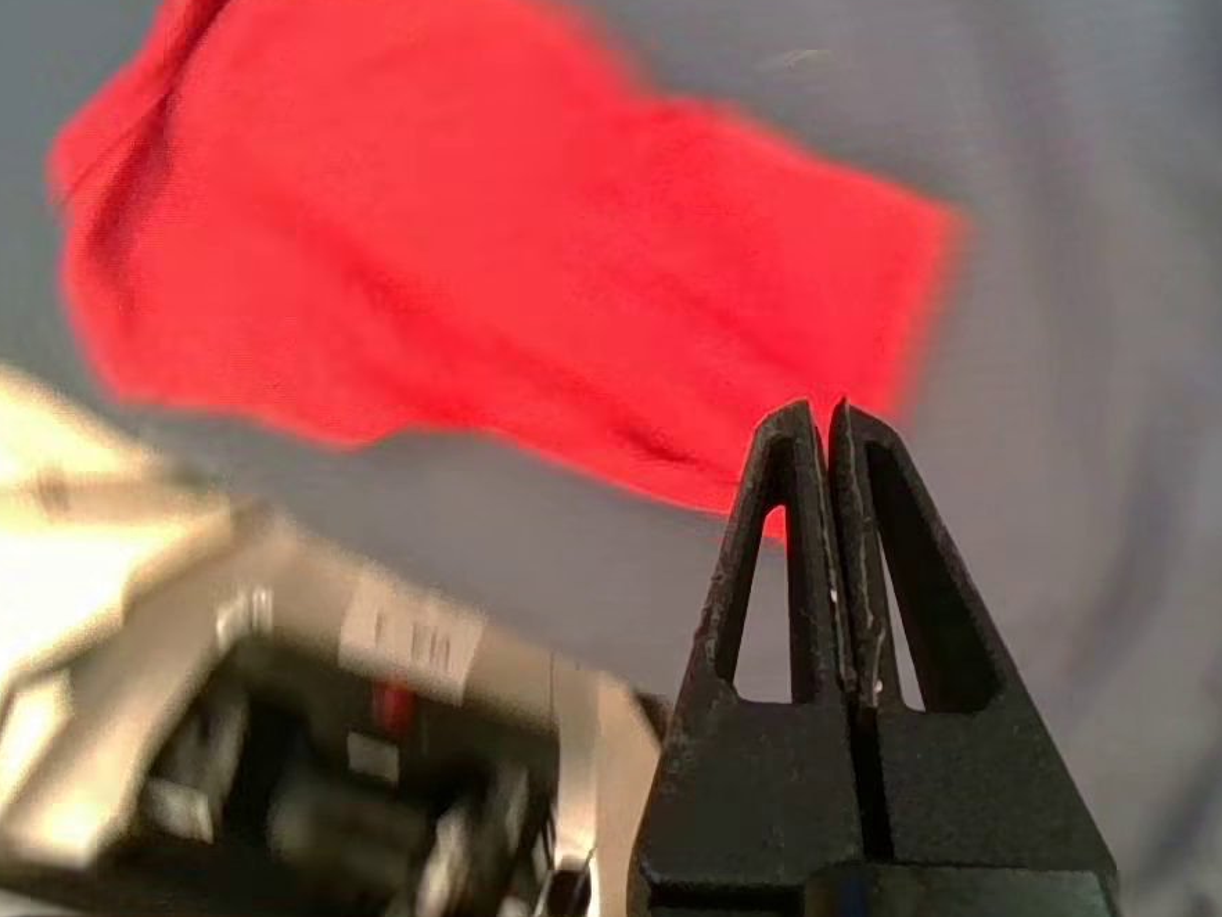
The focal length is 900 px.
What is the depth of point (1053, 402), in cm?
35.0
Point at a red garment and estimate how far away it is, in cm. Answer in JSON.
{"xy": [416, 233], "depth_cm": 33.0}
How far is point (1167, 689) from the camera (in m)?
0.345
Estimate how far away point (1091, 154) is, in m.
0.358
